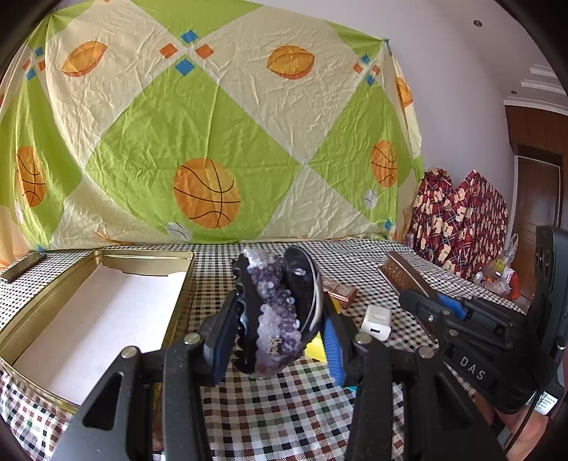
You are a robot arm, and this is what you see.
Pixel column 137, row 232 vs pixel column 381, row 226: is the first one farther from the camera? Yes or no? no
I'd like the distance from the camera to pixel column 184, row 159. 41.4 cm
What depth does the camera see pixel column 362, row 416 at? 4.2 cm
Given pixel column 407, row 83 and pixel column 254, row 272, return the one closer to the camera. pixel column 254, row 272
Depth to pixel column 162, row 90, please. 34.0 cm
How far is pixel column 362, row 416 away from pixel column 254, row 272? 8.3 cm
